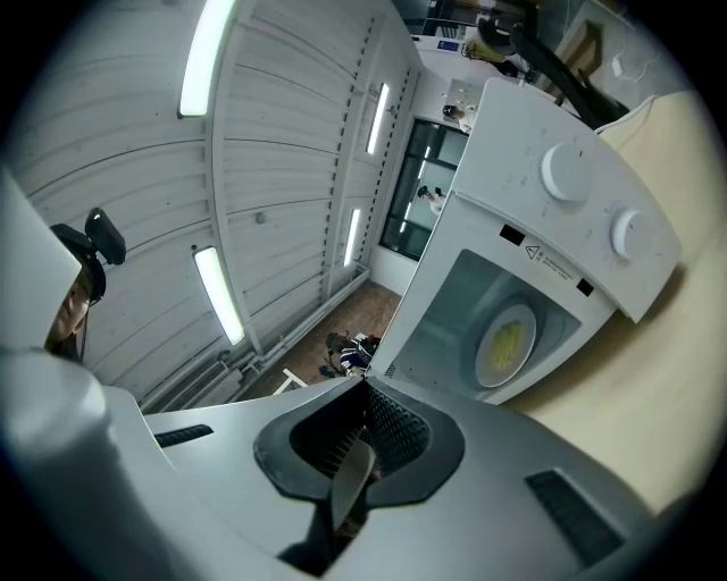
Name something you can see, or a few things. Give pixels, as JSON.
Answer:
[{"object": "pale plate", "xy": [503, 342]}]

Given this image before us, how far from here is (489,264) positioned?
37.7cm
